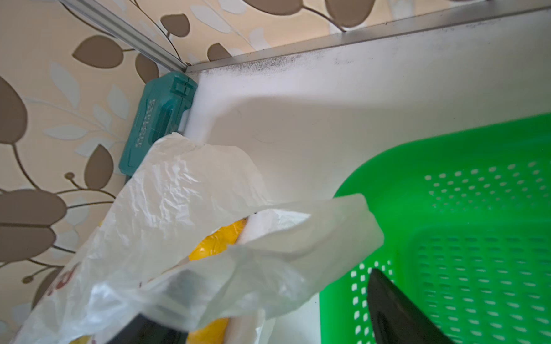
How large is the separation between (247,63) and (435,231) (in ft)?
1.25

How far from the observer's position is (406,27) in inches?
9.60

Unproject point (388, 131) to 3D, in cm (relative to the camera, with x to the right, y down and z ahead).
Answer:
(12.2, -4.1, 22.5)

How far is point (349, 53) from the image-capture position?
277mm

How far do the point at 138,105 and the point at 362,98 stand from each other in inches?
22.91

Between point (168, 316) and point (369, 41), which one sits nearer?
point (168, 316)

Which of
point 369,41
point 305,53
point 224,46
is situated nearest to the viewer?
point 369,41

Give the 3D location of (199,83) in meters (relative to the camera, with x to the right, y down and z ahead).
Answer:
(-0.182, -0.201, 0.499)

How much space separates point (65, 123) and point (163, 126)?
227 millimetres

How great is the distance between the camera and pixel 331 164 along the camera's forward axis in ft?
0.83

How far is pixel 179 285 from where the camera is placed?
76mm

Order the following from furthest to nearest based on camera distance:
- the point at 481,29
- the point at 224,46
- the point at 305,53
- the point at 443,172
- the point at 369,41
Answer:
the point at 224,46, the point at 305,53, the point at 369,41, the point at 481,29, the point at 443,172

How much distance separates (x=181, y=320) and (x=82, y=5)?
2.156 ft

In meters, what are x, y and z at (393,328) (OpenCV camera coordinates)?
(0.042, 0.052, 0.077)

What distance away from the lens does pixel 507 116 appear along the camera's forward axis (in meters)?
0.17

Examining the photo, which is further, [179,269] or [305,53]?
[305,53]

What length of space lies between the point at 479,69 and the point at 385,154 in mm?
149

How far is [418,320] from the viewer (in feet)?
0.23

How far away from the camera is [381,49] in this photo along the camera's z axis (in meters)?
0.25

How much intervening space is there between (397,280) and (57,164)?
0.69 metres

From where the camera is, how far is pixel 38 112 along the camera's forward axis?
451 millimetres

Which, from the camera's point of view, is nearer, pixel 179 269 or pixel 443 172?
pixel 179 269

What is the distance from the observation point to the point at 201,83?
0.49 metres
